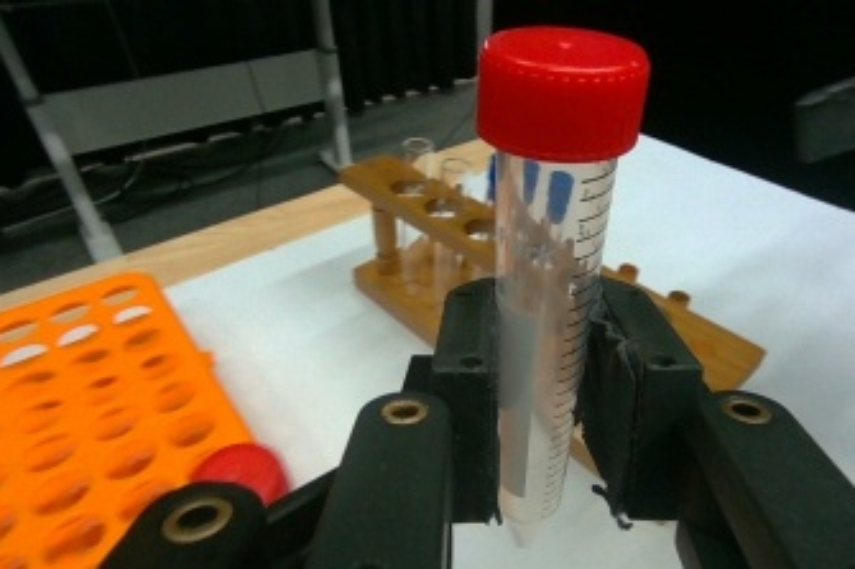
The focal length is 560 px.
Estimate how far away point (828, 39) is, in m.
0.847
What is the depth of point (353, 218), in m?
0.483
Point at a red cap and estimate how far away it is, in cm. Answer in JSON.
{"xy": [562, 75], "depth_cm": 5.6}
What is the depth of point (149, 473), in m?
0.202
